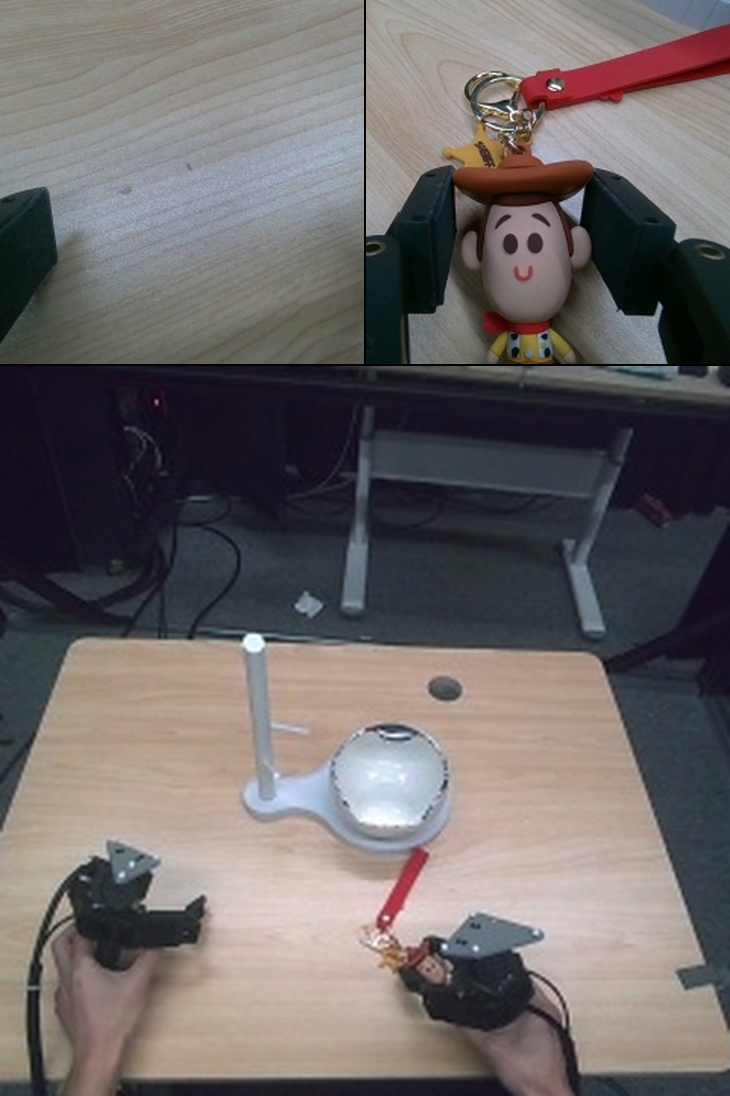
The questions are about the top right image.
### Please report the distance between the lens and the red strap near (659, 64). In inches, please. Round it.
6 in

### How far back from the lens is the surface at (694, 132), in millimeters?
139 mm

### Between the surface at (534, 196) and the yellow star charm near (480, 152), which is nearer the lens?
the surface at (534, 196)

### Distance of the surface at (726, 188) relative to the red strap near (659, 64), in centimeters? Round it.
6 cm

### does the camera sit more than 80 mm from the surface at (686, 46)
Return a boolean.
true

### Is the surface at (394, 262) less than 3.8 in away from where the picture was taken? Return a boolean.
true

